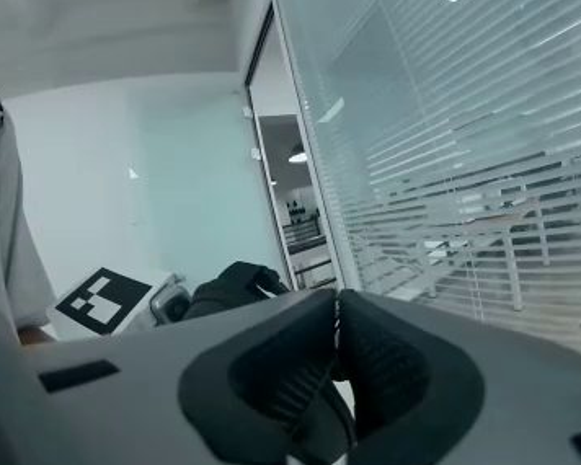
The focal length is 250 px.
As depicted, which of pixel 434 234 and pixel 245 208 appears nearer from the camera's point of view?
pixel 434 234

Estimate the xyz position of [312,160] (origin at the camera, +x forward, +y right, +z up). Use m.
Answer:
(0.956, 0.084, 0.285)

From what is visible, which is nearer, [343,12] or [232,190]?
[343,12]

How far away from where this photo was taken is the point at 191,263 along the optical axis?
1778 millimetres

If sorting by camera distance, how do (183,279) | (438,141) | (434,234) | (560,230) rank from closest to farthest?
(560,230) < (438,141) < (434,234) < (183,279)

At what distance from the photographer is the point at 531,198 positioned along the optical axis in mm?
297

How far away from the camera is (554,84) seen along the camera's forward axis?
193mm

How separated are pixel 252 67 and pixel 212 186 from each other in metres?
0.95

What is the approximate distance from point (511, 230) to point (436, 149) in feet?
0.75

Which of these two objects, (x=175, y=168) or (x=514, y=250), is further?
(x=175, y=168)

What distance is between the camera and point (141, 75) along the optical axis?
1.67 m

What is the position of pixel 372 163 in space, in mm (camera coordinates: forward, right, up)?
(659, 235, 191)

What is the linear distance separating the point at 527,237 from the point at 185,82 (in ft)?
7.37

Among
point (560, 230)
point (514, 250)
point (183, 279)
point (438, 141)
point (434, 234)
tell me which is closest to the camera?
point (560, 230)

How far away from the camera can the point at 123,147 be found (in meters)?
1.62

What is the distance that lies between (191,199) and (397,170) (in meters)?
1.55

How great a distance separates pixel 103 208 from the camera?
1605mm

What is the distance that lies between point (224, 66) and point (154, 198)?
4.130 ft

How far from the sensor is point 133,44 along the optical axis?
1676 mm

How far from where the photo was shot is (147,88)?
1.64 m

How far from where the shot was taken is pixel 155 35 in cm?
171.7

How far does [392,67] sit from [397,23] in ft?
0.36

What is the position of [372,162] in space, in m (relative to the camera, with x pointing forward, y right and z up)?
(0.657, 0.234, 0.196)
